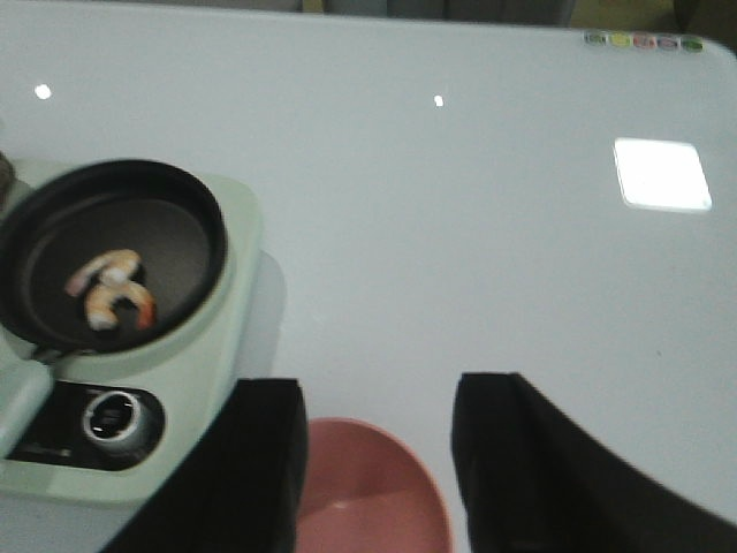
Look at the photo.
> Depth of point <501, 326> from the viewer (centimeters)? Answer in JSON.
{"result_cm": 45.7}
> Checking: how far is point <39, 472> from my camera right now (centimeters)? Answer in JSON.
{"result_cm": 32.9}
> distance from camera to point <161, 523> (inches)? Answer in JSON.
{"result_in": 2.9}
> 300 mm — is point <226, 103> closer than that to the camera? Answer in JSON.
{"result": false}
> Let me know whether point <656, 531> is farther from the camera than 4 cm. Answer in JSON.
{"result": true}
